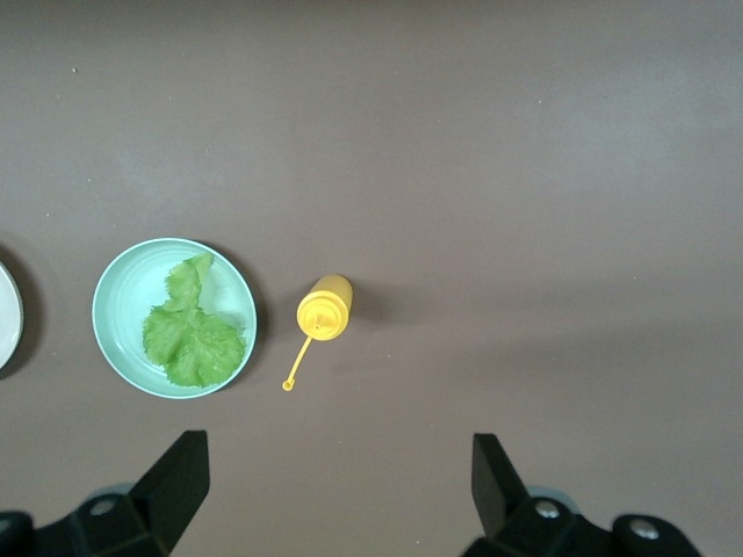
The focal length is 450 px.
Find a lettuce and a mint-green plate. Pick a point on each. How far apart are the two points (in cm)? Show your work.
Lettuce: at (200, 351), depth ≈ 55.3 cm
Mint-green plate: at (130, 287), depth ≈ 55.1 cm
Difference in the image plane ≈ 11.6 cm
Depth difference = 55.3 − 55.1 = 0.2 cm
Straight-line distance = √(difference in the image plane² + depth difference²) = √(11.6² + 0.2²) = 11.6 cm
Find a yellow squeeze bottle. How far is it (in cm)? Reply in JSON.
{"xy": [323, 310], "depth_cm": 41.1}
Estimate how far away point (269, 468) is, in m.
0.594
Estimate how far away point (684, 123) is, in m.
0.526
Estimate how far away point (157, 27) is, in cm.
51.4
